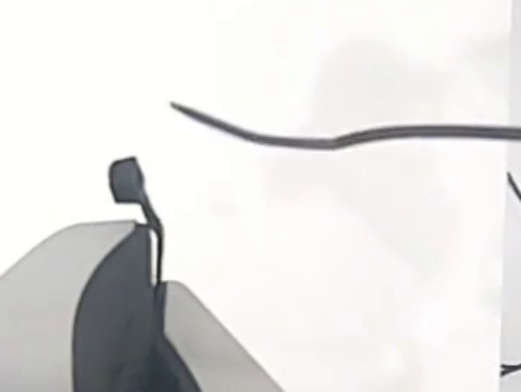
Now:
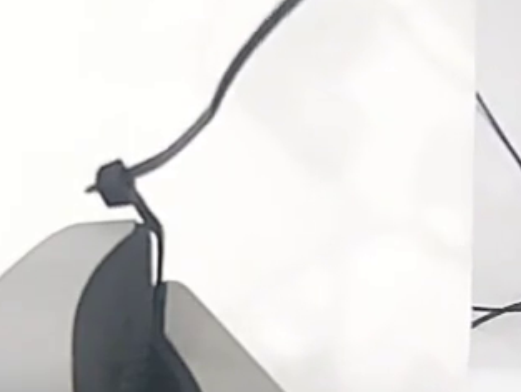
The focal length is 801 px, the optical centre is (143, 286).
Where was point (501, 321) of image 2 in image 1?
[517, 377]
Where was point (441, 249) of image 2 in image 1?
[473, 303]
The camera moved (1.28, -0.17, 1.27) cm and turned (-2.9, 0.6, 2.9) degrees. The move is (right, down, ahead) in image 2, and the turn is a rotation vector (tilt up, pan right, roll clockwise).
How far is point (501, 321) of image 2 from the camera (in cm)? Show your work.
In image 1: (517, 377)
Lens distortion: small
Without the rotation = (517, 377) rotated by (2.9, -0.6, -2.9) degrees = (508, 317)
Disparity in x = 508 - 501 = 7 px, too small to triangulate
Estimated depth ~ 110.9 cm
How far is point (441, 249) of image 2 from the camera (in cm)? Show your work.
In image 1: (473, 303)
Lens distortion: small
Without the rotation = (473, 303) rotated by (2.9, -0.6, -2.9) degrees = (463, 246)
Disparity in x = 463 - 441 = 22 px
Pixels from centre = 463 - 143 = 320 px
Depth = (focal length * move right - pixels from centre * move ahead) / disparity = (801 * 1.28 - 320 * 1.27) / 22 = (1025.28 - 406.4) / 22 = 618.88 / 22 = 28.1 cm
